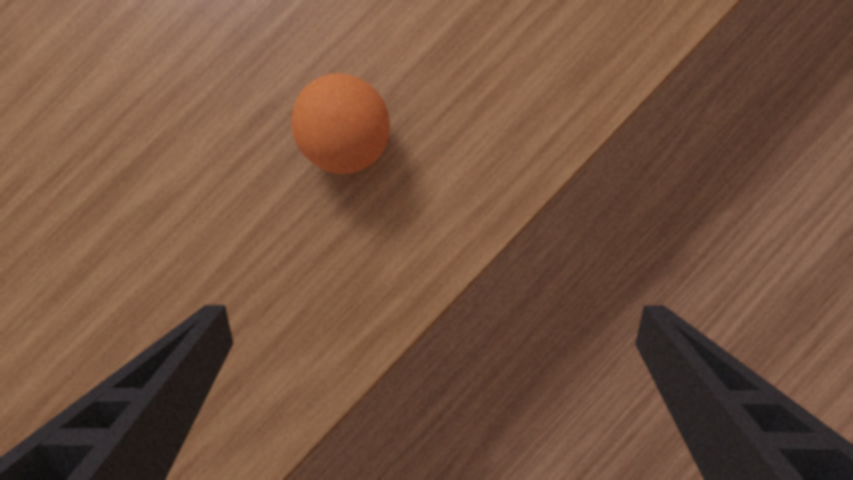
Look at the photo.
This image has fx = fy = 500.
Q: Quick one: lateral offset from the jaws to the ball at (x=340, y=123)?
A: 3.5 cm to the left
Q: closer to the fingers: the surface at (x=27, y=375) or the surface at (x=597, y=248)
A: the surface at (x=27, y=375)
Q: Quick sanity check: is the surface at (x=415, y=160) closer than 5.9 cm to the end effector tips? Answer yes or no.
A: no
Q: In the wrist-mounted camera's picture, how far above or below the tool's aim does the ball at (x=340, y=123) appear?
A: 2.2 cm up
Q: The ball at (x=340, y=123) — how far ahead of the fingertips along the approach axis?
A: 9.5 cm
